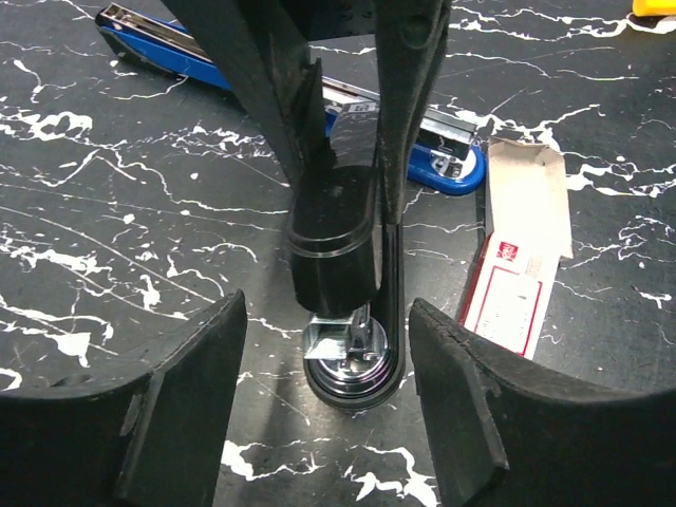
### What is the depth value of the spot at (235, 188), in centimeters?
26

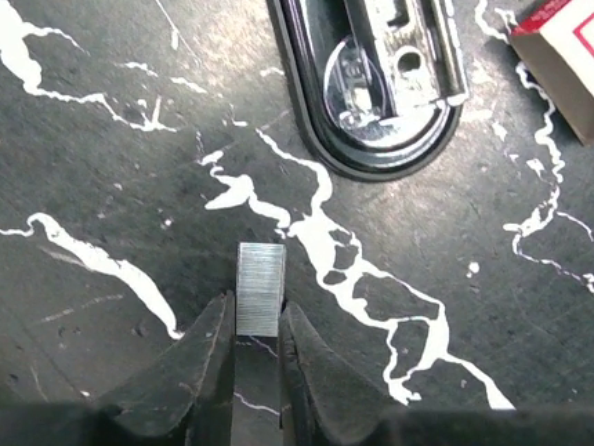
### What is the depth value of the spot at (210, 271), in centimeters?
15

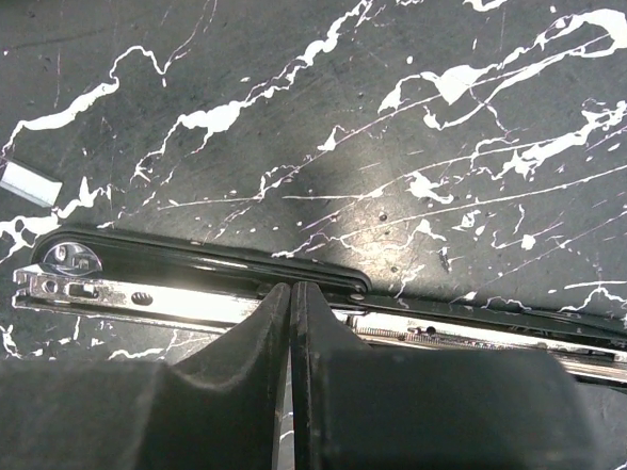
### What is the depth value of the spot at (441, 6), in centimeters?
18

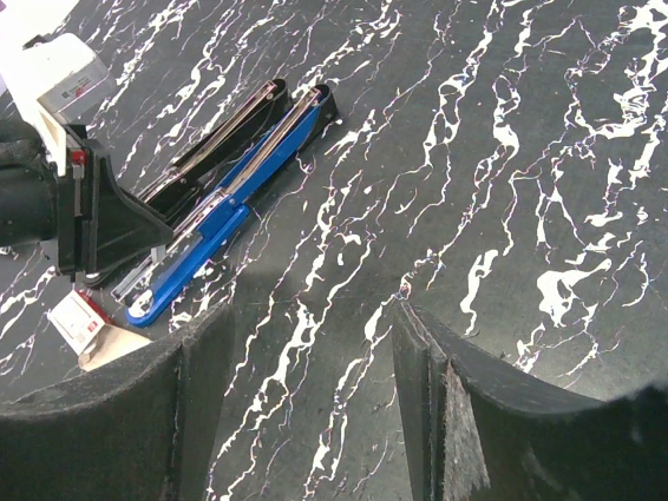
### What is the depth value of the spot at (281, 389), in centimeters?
35

